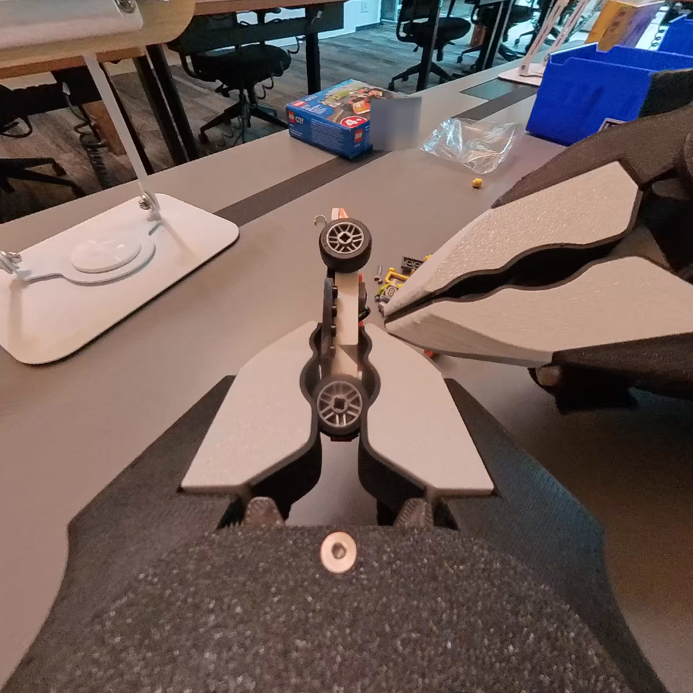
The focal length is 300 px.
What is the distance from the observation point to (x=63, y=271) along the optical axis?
28.1 centimetres

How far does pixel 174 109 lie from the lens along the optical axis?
3.762 ft

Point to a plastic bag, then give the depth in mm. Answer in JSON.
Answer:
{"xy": [468, 143], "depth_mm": 445}

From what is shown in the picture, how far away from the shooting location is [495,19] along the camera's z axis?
2794mm

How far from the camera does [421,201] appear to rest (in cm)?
38.4

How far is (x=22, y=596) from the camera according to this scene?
148 millimetres

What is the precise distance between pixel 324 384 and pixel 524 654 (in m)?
0.07

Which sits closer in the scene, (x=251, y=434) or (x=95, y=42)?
(x=251, y=434)

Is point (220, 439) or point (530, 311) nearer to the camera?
point (220, 439)

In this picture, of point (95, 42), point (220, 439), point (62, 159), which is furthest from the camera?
point (62, 159)

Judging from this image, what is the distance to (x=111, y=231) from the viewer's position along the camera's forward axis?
0.32 metres

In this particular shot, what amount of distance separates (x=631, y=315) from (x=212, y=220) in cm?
37.6

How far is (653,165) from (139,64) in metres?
2.01

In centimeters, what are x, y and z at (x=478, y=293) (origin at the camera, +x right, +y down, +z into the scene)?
(5.2, -2.1, 11.8)

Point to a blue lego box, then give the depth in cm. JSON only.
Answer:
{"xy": [330, 116], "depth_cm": 44.0}

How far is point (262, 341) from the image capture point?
247 mm

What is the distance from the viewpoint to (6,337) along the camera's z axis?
23.9 centimetres

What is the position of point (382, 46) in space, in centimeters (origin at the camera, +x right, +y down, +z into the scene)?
(49.2, -409.4, 408.0)

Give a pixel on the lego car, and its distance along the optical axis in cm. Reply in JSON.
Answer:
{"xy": [344, 300], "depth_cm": 11.9}

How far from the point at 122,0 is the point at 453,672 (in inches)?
14.14
